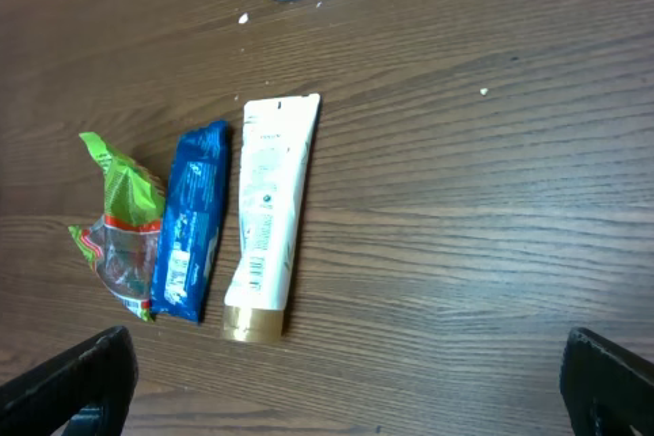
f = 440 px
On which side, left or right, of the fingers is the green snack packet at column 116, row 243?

Looks like left.

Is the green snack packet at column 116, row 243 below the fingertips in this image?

Nope.

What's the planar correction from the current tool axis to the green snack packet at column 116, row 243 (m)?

Move the gripper 0.209 m left and 0.137 m down.

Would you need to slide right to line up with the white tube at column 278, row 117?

Nope.

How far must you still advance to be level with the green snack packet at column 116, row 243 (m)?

0.265 m ahead.

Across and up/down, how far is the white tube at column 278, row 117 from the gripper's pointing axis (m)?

In the gripper frame, pointing the fingers straight at the white tube at column 278, row 117 calls for a shift of 0.063 m left and 0.035 m down.

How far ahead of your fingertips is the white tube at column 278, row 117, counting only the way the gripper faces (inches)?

Looks like 12.5 in.

